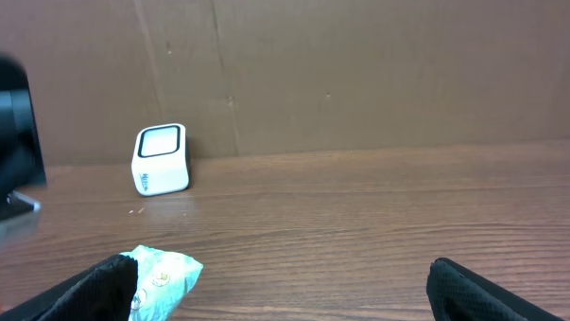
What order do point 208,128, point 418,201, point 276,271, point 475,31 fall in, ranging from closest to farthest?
point 276,271, point 418,201, point 475,31, point 208,128

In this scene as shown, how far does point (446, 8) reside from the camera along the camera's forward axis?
50.5 centimetres

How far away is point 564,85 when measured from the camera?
1.775 feet

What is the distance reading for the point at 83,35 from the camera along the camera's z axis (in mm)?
576

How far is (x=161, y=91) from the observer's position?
2.003 ft

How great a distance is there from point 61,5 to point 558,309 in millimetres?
826

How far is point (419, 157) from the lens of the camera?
0.56 metres

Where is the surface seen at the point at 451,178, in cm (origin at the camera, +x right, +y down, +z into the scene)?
(26.6, 2.9, 48.9)

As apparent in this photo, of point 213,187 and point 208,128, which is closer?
point 213,187

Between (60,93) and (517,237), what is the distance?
824 millimetres

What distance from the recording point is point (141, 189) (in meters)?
0.52

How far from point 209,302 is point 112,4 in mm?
540

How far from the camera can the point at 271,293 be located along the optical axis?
31.9cm

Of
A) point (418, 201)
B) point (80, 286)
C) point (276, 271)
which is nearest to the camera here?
point (80, 286)

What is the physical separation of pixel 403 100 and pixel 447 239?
0.30 metres

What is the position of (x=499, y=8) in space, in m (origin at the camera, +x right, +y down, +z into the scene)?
(0.351, -0.249, 0.499)

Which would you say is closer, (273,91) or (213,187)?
(213,187)

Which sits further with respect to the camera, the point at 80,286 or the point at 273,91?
the point at 273,91

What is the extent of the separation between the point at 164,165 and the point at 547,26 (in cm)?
67.3

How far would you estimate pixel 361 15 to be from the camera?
52.1cm

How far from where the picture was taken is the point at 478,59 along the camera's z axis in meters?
0.53

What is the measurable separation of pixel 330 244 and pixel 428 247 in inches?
4.47

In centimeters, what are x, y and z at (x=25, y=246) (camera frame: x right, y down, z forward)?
(-36.9, 12.3, 43.1)
